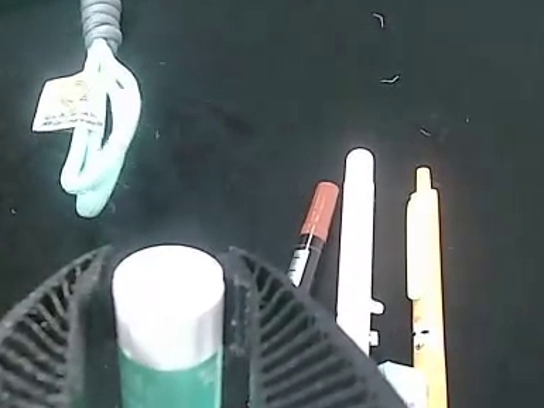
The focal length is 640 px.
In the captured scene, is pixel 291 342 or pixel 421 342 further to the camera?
pixel 421 342

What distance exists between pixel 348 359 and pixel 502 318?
179 millimetres

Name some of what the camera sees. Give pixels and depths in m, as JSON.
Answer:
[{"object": "white-capped glue stick", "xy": [168, 339], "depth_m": 0.117}]

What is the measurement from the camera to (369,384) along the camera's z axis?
0.315 feet

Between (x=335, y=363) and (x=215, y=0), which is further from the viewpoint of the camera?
(x=215, y=0)

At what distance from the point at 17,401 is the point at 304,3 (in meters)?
0.267

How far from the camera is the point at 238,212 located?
0.258 m

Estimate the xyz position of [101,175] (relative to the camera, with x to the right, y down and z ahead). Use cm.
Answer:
(-6.6, -1.1, 24.2)

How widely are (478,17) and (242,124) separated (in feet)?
0.468

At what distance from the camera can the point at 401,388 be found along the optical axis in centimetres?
22.6

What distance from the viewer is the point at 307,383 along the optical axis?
0.097 m

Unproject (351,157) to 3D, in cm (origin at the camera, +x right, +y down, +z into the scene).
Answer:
(3.4, -2.0, 27.9)

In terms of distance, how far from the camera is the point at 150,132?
0.268m

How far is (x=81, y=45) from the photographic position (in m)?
0.277

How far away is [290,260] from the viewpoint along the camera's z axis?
25.4 centimetres

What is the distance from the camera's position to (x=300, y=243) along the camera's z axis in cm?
25.5

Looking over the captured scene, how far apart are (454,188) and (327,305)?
8.1cm

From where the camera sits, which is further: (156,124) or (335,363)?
(156,124)
